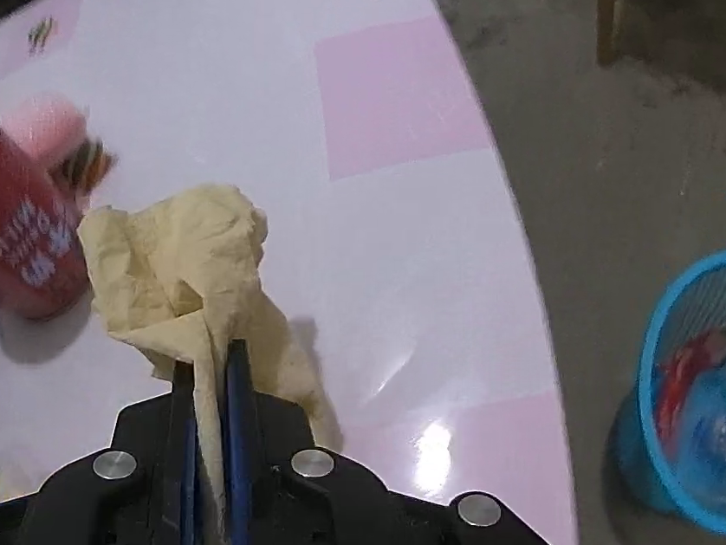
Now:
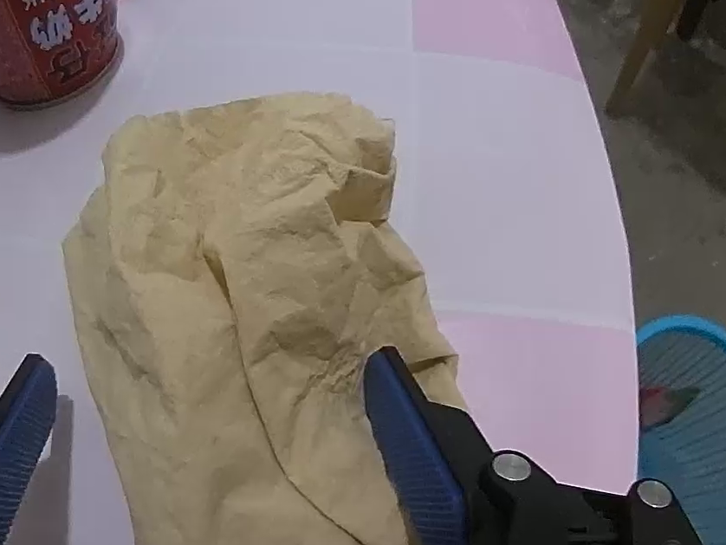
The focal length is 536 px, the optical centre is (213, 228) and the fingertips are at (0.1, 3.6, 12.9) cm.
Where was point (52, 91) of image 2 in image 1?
[59, 304]
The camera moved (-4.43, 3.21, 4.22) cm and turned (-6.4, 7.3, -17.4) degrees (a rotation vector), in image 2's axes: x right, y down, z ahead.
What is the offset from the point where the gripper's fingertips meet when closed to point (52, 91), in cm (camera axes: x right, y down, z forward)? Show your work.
In image 1: (59, 304)
Lens distortion: too large to triangulate
Depth ≈ 17.7 cm
Right of the camera ≈ -5.6 cm
Down from the camera ≈ -4.8 cm
From the fingertips = (right, down, depth) - fingertips = (-5.6, -4.8, 17.7) - (0.1, 3.6, 12.9) = (-5.7, -8.4, 4.8) cm
Would the fingertips close on that exact spot? no
